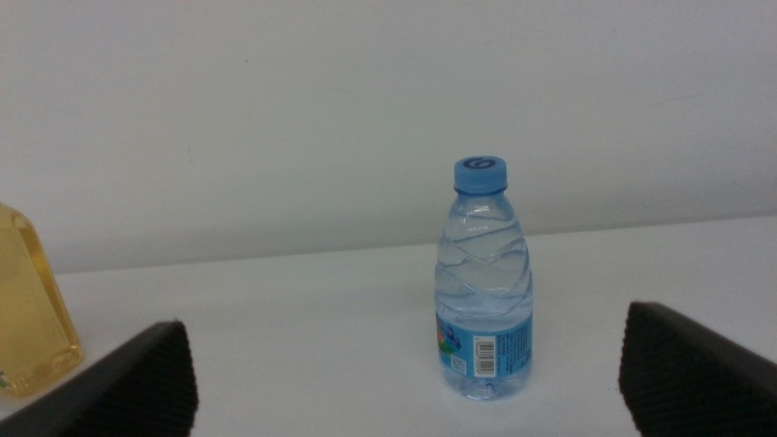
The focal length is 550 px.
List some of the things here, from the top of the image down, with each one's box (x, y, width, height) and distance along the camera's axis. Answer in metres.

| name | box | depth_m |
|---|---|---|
| clear plastic water bottle | [435, 157, 98, 244] | 0.330 |
| yellow oil bottle | [0, 204, 83, 192] | 0.442 |

